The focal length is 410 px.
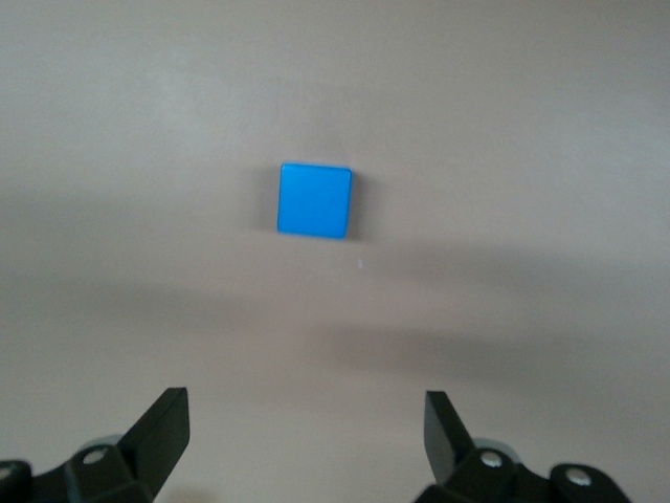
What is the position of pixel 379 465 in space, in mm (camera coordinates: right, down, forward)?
(39, 196, 372)

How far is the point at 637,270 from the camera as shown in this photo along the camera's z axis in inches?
12.84

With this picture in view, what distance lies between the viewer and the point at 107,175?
1.090 feet

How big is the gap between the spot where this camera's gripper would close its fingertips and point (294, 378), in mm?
204

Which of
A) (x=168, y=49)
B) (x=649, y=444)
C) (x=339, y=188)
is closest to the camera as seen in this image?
(x=339, y=188)

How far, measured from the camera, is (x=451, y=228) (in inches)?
12.88

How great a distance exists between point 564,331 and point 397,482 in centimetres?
20.3

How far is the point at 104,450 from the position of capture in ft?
0.346

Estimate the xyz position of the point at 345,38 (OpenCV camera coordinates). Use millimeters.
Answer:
(6, -162, 303)

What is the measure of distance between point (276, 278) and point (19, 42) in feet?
0.897

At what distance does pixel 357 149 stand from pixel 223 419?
26.9 cm

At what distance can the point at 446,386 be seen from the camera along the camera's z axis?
1.160 ft

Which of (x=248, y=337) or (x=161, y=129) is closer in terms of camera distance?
(x=161, y=129)

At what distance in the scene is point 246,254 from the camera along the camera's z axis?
340 mm

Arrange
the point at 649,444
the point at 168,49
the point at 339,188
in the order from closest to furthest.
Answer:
the point at 339,188
the point at 168,49
the point at 649,444

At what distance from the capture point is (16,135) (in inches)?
12.99

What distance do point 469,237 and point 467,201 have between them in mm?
29

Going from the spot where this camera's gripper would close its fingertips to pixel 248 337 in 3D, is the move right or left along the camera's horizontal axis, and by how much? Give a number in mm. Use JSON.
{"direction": "left", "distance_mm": 67}

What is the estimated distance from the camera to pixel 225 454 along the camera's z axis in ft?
1.239

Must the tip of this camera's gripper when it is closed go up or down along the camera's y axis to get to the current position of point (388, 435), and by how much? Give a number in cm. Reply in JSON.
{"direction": "down", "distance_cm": 10.5}

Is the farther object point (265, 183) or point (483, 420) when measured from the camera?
point (483, 420)

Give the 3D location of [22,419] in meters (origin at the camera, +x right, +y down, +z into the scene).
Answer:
(-0.299, 0.158, 0.382)

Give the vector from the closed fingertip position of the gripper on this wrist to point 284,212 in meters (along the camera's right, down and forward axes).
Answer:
(-0.027, -0.089, 0.122)

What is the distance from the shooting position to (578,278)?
1.081 feet

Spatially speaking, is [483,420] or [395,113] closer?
[395,113]

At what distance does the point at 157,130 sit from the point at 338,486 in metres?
0.354

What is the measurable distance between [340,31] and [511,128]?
149 millimetres
